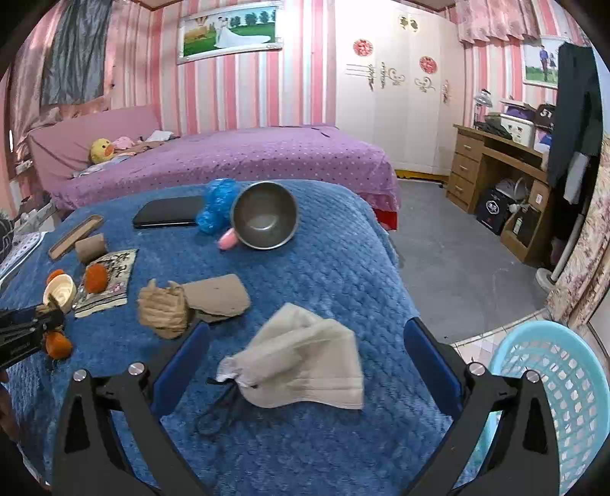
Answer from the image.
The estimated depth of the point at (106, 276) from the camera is 20.9 centimetres.
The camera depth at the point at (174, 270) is 24.5 centimetres.
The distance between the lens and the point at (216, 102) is 230.8 centimetres.
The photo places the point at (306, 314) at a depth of 16.7 centimetres.
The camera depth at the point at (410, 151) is 222.2 centimetres.
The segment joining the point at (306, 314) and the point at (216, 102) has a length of 303.4 centimetres.
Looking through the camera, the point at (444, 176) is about 236.7 centimetres away.
